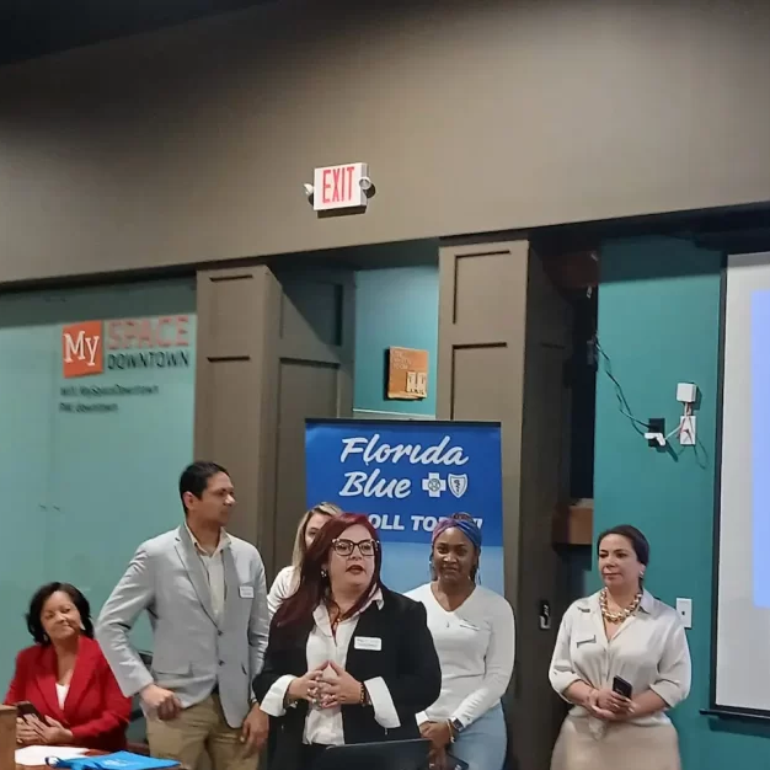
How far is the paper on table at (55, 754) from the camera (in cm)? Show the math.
Edge pixels: (14, 755), (89, 750)
True span ~ 23.0 cm
Span in pixels = sqrt((89 - 14)**2 + (755 - 750)**2) = 75 px
Focal length ~ 1300 px
Depth = focal length * true span / span in pixels = 1300 * 23.0 / 75 = 398.7 cm
